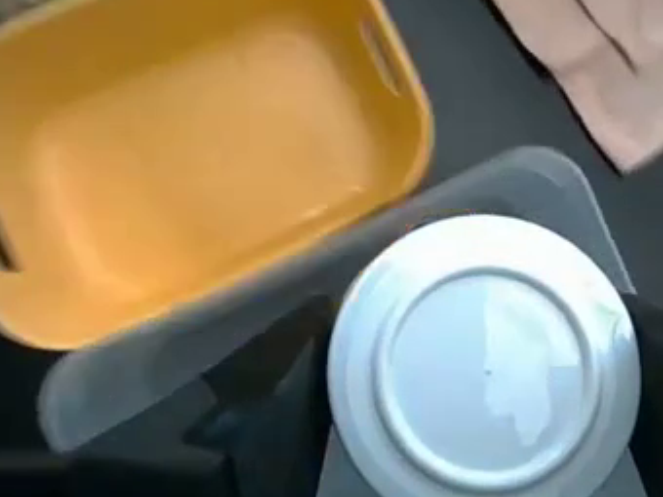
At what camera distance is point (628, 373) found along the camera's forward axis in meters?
0.086

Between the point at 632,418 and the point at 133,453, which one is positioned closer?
the point at 133,453

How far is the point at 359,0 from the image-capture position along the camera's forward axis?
0.219 metres

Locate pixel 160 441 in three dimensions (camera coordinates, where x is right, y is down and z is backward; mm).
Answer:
(-16, 18, -64)

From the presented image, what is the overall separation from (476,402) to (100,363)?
169 millimetres

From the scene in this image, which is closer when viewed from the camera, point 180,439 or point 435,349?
point 180,439

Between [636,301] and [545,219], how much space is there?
124mm

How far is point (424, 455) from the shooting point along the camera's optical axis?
0.280ft

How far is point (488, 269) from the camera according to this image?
0.091m

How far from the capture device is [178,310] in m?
0.230

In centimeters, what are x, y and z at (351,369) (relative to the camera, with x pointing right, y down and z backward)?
(0.3, 1.7, -9.0)

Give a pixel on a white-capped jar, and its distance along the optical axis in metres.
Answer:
[482,367], 0.088 metres

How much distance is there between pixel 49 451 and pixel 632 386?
25.5 cm

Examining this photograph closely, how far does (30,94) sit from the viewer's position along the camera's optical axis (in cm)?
24.7

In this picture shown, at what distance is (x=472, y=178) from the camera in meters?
0.212

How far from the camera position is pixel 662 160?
0.264 m

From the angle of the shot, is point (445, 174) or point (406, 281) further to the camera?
point (445, 174)

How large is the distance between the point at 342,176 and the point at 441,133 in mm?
47
